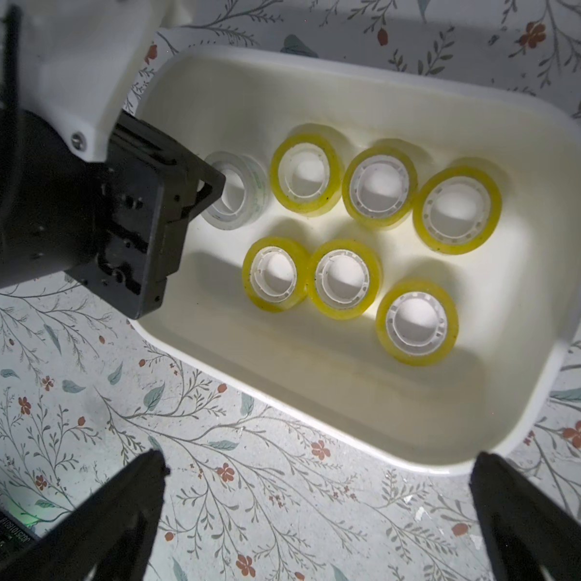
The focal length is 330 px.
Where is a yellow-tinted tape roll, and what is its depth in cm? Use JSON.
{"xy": [418, 345], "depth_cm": 20.3}
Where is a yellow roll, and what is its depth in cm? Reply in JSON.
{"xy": [450, 235], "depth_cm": 19.4}
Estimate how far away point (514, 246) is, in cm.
19.4
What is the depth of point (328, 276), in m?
0.23
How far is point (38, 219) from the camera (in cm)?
11.1
